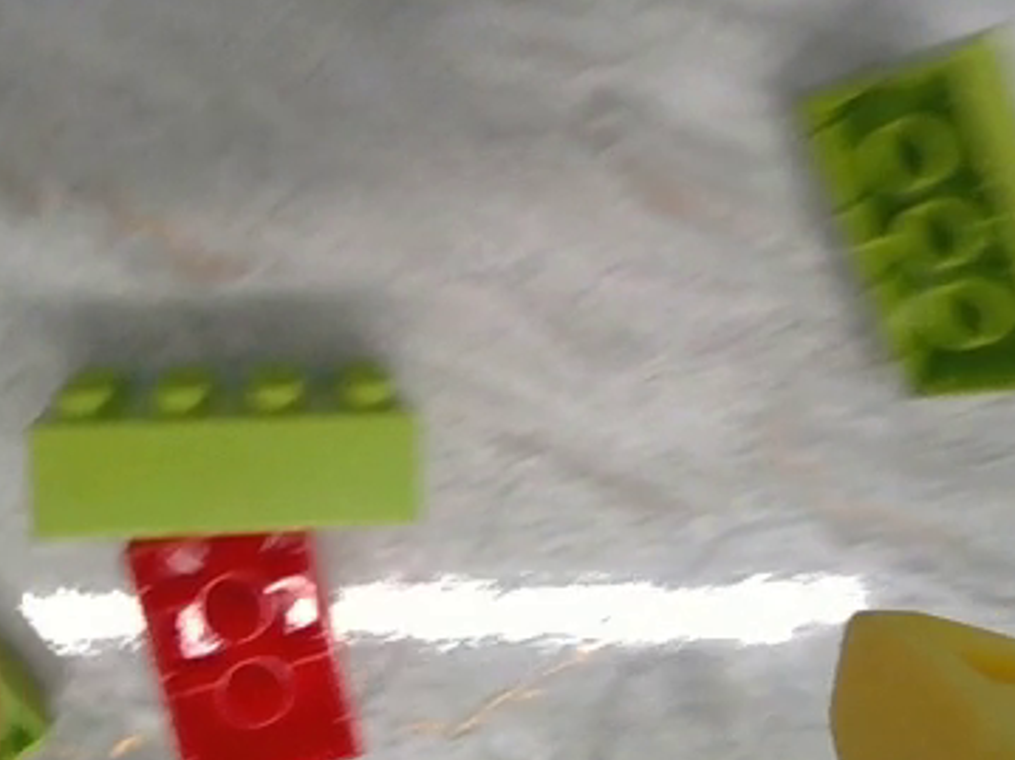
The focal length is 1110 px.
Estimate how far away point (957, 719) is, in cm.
7.3
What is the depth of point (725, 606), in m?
0.227
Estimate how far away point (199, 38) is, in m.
0.206
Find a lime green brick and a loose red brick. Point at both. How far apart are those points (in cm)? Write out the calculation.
Lime green brick: pixel (224, 450), depth ≈ 18.1 cm
Loose red brick: pixel (244, 659), depth ≈ 19.4 cm
Gap across the image ≈ 3.9 cm
Depth gap = 19.4 - 18.1 = 1.3 cm
Straight-line distance = √(gap across the image² + depth gap²) = √(3.9² + 1.3²) = 4.1 cm
